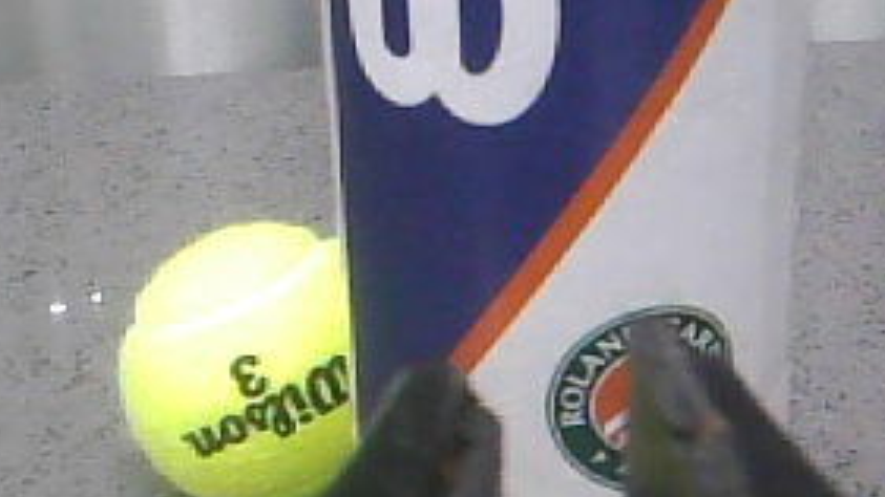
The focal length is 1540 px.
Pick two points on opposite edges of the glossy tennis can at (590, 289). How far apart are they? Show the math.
Real size ≈ 6.4 cm
Edge pixels: (354, 289), (788, 289)
Size in the image = 788 − 354 = 434 px
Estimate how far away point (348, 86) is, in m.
0.215
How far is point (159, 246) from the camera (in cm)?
49.8
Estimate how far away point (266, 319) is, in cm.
35.0
